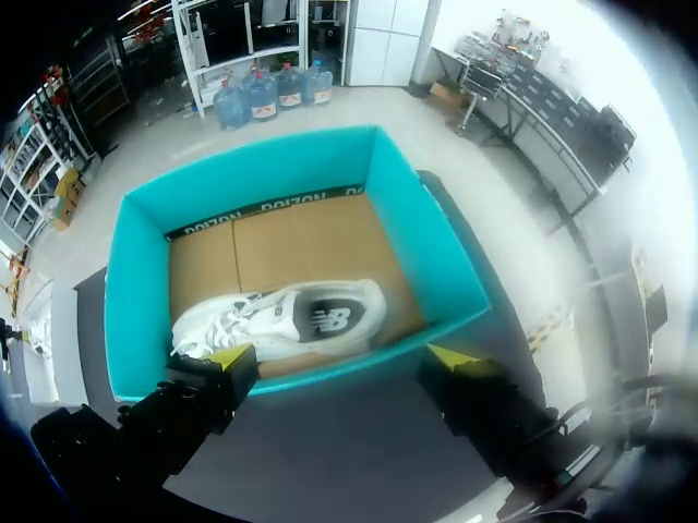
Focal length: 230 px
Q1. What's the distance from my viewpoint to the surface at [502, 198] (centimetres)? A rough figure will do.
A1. Relative to the camera, the surface at [502, 198] sits at a depth of 155 centimeters.

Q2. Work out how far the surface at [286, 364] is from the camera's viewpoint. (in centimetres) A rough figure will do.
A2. In camera coordinates, the surface at [286, 364] has a depth of 29 centimeters.

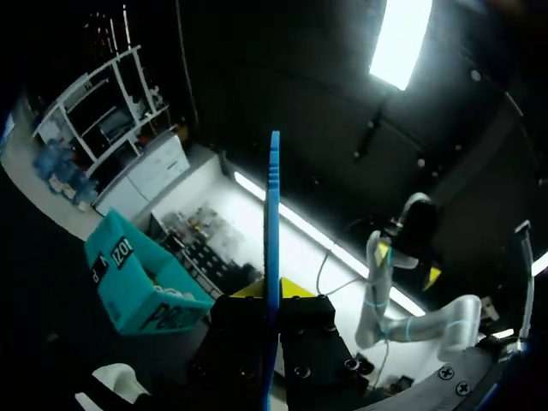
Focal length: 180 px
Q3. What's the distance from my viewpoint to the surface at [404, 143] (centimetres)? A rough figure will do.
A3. Relative to the camera, the surface at [404, 143] sits at a depth of 170 centimeters.

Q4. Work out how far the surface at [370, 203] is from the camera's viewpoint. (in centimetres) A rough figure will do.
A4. In camera coordinates, the surface at [370, 203] has a depth of 284 centimeters.

